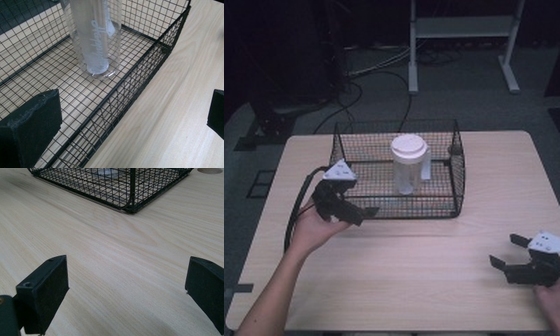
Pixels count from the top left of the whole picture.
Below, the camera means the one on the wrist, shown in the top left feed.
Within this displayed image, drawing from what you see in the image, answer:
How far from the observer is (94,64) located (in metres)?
0.239

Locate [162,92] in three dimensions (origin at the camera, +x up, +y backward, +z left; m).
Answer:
(-0.016, -0.268, -0.091)

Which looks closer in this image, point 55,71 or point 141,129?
point 141,129

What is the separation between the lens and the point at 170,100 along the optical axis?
0.850ft

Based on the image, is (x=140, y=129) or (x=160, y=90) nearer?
(x=140, y=129)

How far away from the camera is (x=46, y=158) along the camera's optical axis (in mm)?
215

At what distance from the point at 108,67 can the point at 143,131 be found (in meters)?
0.115

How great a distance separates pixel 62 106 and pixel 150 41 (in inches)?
9.10

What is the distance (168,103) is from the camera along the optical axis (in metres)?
0.256

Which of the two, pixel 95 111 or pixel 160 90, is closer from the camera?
pixel 95 111

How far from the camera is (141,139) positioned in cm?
22.6

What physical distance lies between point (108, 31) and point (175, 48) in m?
0.197

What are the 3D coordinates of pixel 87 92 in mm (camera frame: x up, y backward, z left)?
(-14, -272, 44)

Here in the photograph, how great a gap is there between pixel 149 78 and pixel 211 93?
4.53 inches

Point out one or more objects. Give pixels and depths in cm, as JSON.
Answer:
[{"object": "bottle", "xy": [95, 38], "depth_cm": 19.5}]

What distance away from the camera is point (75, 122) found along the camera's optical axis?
243 millimetres

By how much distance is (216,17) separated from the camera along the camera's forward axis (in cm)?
38.4

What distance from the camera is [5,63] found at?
0.314m
